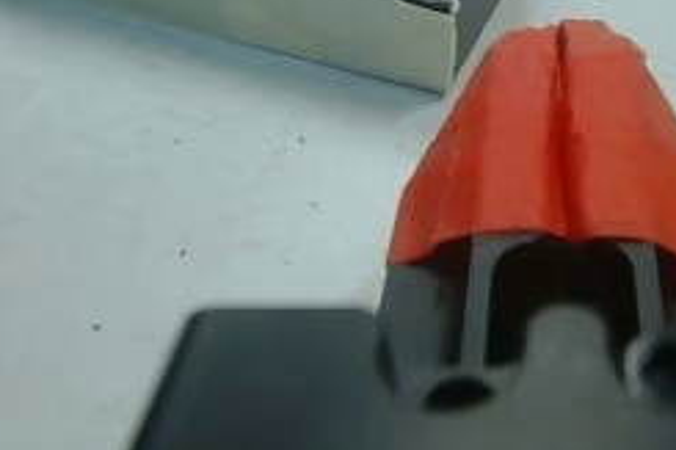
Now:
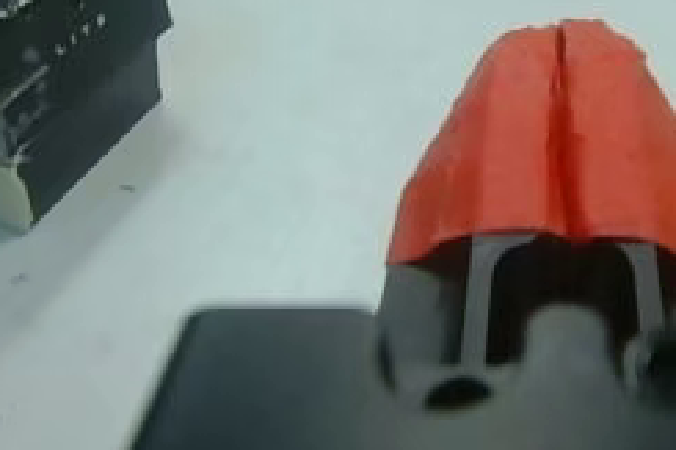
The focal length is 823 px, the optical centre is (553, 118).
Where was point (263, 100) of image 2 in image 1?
[660, 18]
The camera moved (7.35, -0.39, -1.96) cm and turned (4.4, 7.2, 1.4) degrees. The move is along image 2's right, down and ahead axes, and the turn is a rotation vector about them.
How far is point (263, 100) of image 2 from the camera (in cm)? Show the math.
Match in image 1: (660, 18)
Lens distortion: small
With the camera's turn undone = (660, 18) rotated by (-4.4, -7.2, -1.4) degrees = (554, 81)
Shift in x = 554 - 263 = 291 px
Pixels from centre = 554 - 553 = 1 px
Depth = (focal length * move right - pixels from centre * move ahead) / shift = (823 * 7.35 - 1 * (-1.96)) / 291 = (6049.05 - (-1.96)) / 291 = 6051.01 / 291 = 20.8 cm
